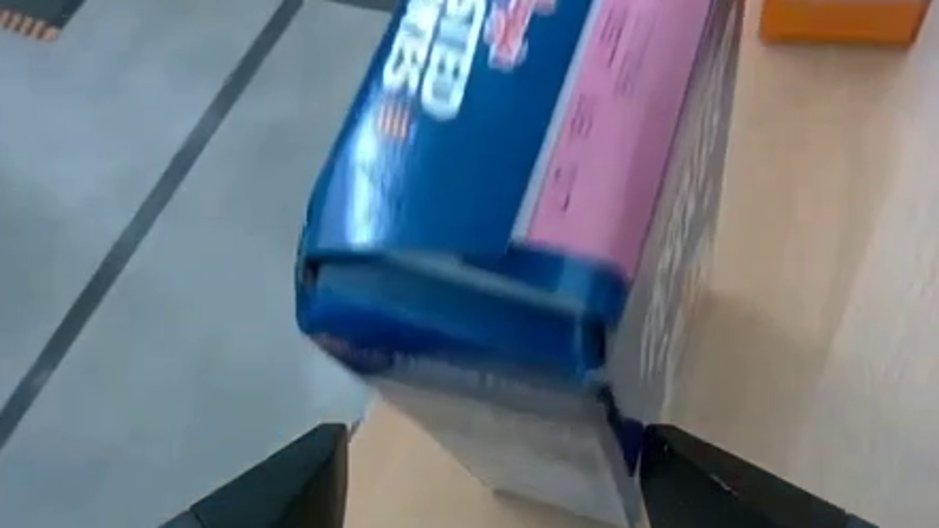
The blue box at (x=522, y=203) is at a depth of 70 mm.
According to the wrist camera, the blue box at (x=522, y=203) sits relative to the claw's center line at 44 mm up.
